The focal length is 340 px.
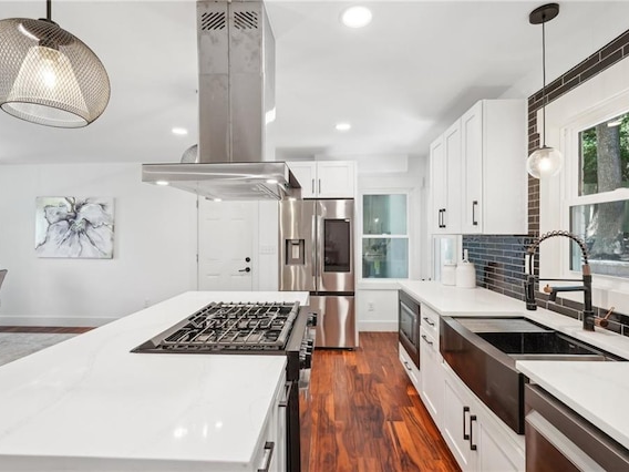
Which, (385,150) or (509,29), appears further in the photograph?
(385,150)

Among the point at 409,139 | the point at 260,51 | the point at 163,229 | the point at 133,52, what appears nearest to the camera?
the point at 260,51

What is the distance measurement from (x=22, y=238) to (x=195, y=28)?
5.34 meters

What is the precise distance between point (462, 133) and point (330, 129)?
4.44ft

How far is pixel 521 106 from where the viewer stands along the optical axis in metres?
2.33

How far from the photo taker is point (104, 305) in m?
5.15

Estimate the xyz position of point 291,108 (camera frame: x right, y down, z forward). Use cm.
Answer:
(-20, -111, 292)

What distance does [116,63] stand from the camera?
7.04 feet

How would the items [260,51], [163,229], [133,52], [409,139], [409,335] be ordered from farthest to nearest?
[163,229] → [409,139] → [409,335] → [133,52] → [260,51]

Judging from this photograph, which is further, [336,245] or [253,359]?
[336,245]

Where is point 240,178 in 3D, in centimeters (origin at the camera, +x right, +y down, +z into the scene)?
(-34, -26, 156)

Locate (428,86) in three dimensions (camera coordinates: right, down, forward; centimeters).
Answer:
(85, -111, 252)

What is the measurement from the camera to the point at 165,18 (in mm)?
1699

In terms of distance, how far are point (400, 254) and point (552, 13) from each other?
3471mm

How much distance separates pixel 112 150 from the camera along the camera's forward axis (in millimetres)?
4367

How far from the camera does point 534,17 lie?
1.69 metres

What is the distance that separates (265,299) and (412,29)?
6.04 feet

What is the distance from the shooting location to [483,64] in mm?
2199

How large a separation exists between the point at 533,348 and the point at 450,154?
5.48ft

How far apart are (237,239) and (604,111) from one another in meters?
4.22

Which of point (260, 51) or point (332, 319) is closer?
point (260, 51)

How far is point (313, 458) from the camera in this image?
2096mm

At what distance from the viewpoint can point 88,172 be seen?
5155 millimetres
